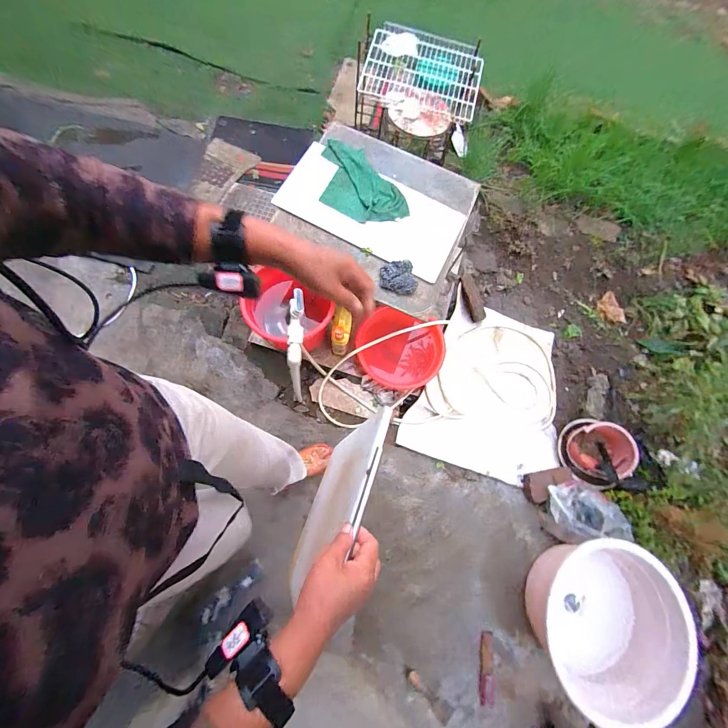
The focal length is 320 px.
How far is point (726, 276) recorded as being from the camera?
1614mm

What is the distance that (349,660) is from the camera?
1047 mm

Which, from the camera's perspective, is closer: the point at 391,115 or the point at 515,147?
the point at 391,115

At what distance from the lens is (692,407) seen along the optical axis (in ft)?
3.94

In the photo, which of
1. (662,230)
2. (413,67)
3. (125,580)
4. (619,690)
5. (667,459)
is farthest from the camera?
(662,230)

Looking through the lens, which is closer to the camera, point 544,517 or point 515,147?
point 544,517

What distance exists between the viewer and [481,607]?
3.769 feet

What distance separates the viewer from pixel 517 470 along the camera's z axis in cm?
131.4

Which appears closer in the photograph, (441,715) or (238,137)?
(441,715)

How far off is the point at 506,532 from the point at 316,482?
76.6cm

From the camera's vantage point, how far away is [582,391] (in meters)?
1.48

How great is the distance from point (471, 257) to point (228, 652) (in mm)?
1767

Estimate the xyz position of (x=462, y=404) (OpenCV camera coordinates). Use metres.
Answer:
(0.441, 0.184, 1.435)

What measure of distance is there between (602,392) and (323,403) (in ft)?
4.14

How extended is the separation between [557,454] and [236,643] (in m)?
1.41

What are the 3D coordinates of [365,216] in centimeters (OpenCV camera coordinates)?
(0.5, -49.4, 106.5)

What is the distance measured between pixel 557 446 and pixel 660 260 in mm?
1179

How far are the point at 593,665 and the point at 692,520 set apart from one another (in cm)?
58.0

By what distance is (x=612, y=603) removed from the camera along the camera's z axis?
3.562ft

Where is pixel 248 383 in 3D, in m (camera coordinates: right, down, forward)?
(-0.490, 0.084, 1.358)

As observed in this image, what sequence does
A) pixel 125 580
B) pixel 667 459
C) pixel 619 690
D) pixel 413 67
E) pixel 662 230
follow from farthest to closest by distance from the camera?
pixel 662 230 → pixel 413 67 → pixel 667 459 → pixel 619 690 → pixel 125 580

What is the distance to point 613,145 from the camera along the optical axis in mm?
1656

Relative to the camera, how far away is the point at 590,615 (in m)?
1.12
